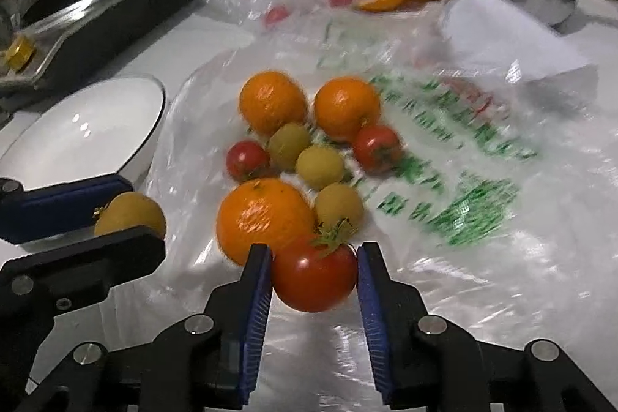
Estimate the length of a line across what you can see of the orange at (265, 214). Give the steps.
Real size ≈ 4.3 cm
Edges: (217, 239), (302, 196)
Apparent size = √((302 − 217)² + (239 − 196)²) = 95 px
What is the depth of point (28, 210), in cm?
10.1
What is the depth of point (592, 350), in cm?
10.0
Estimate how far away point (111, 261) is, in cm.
9.7
